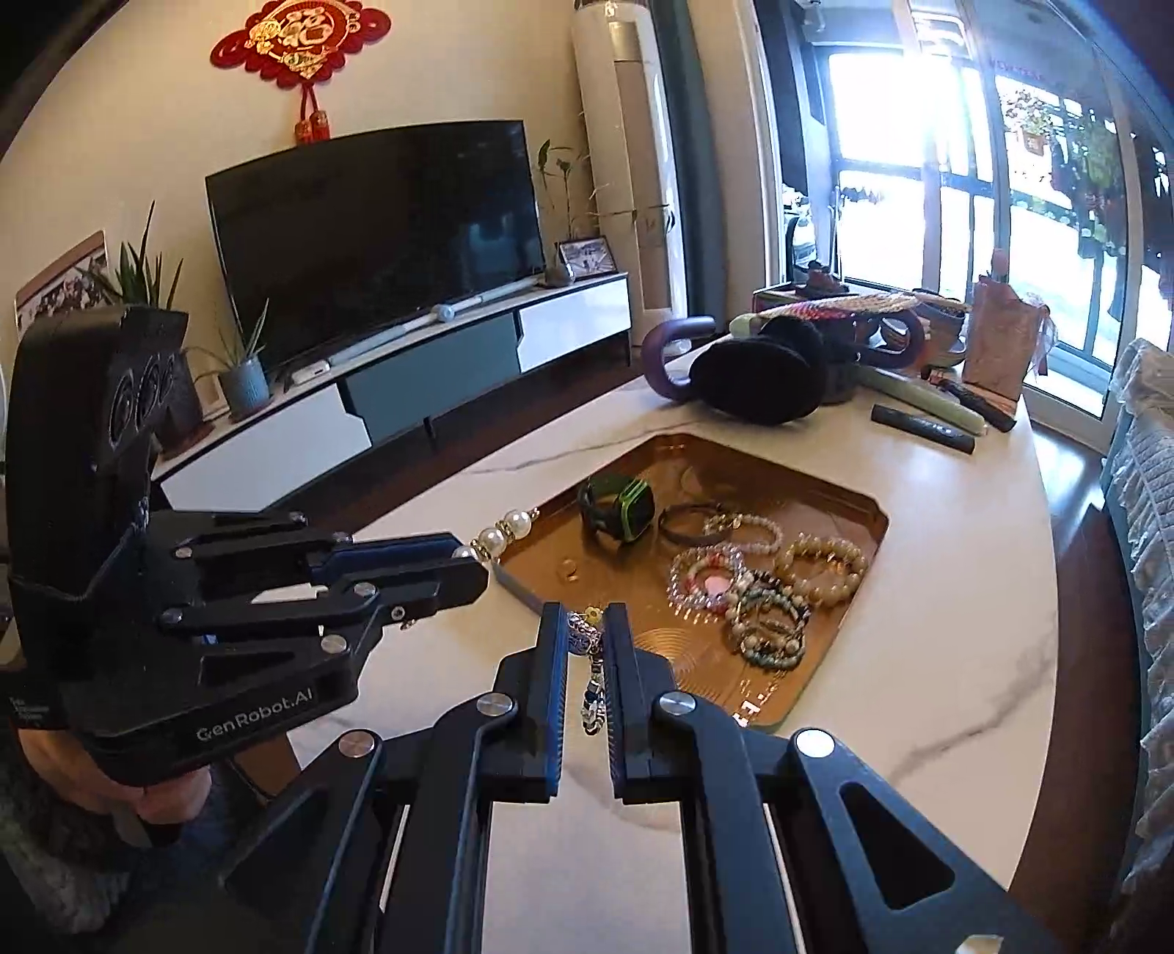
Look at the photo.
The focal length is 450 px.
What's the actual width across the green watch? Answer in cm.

6.5

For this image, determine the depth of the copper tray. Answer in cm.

34.8

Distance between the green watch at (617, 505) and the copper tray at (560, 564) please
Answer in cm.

6.4

